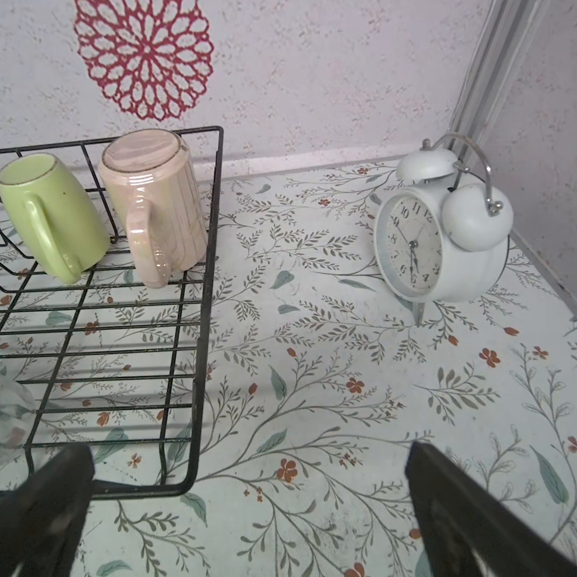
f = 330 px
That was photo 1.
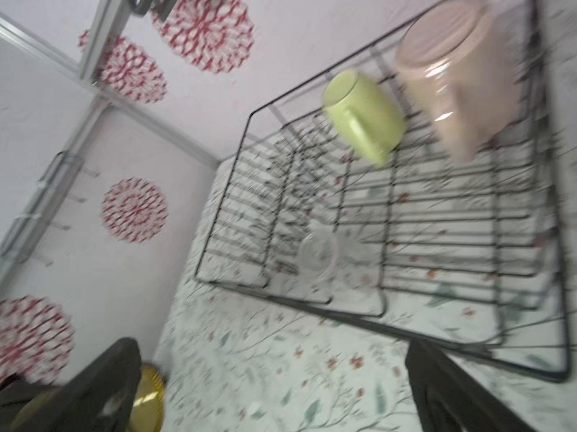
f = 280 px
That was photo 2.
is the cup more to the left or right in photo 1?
Left

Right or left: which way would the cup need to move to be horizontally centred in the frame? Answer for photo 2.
Left

